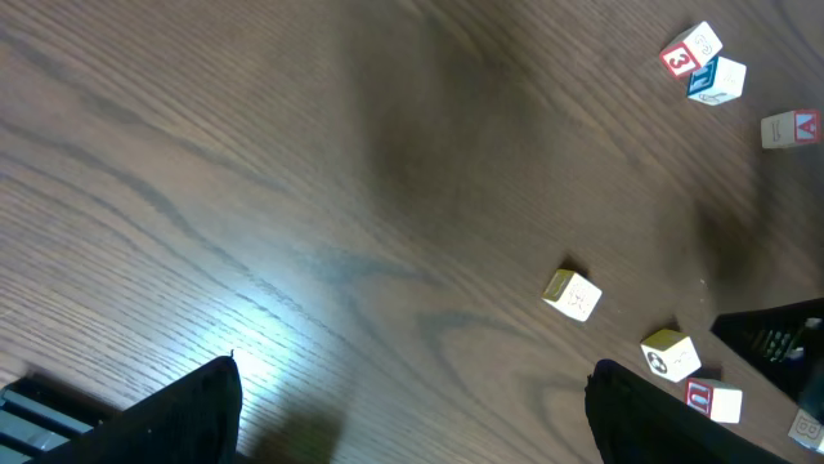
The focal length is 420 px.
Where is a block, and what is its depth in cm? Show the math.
Position in the image: (667, 348)
Edge pixels: (650, 365), (691, 344)
Size in pixels = sqrt((691 - 650)^2 + (365 - 344)^2) = 46 px
Actual size: about 3.9 cm
Depth = focal length * actual size / size in pixels = 420 * 3.9 / 46 = 35.6 cm
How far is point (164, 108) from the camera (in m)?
0.31
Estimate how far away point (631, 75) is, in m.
0.38
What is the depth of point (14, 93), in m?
0.29
